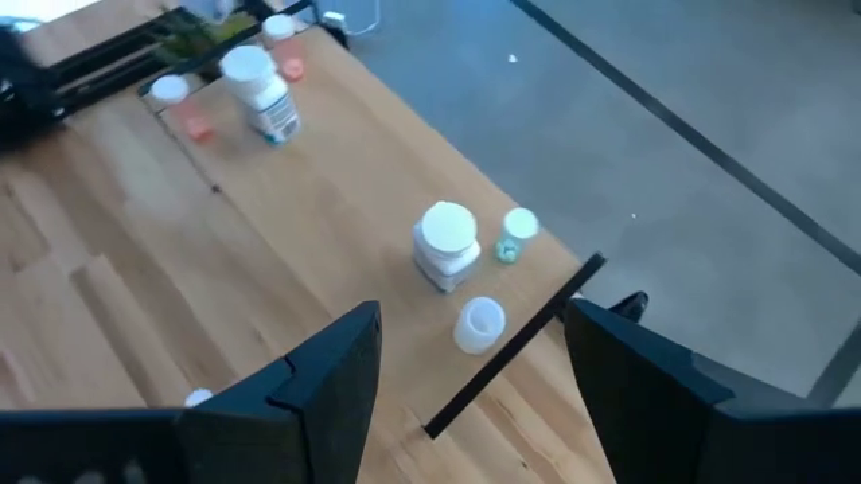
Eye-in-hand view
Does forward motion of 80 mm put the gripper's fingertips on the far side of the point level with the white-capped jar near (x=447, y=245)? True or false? False.
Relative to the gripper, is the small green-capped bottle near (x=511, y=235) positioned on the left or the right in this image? right
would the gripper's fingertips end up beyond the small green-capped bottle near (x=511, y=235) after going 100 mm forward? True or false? False.
